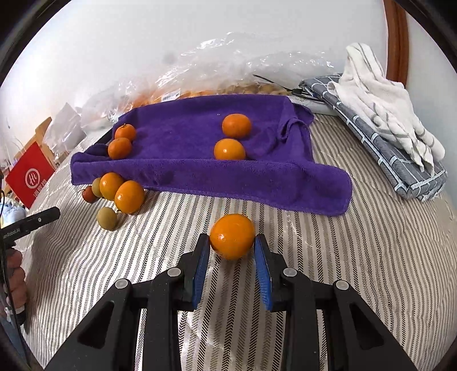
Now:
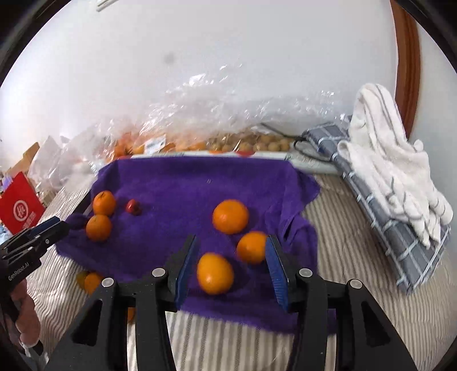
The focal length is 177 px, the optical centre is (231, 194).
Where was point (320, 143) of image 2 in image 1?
[312, 87]
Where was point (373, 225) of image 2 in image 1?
[363, 140]
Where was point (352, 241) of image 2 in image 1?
[345, 153]
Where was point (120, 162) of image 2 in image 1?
[140, 108]
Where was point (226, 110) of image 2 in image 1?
[233, 67]
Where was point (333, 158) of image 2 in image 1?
[323, 95]
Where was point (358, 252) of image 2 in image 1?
[352, 161]
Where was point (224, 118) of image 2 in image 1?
[231, 73]
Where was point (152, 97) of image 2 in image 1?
[167, 61]
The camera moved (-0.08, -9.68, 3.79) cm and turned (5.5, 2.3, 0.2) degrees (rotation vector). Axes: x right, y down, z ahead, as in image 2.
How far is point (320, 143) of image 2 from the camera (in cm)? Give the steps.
In image 1: (312, 87)
Lens distortion: too large to triangulate
Depth ≈ 25.6 cm
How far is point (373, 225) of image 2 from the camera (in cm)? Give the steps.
In image 1: (363, 140)
Lens distortion: too large to triangulate
Depth ≈ 16.7 cm
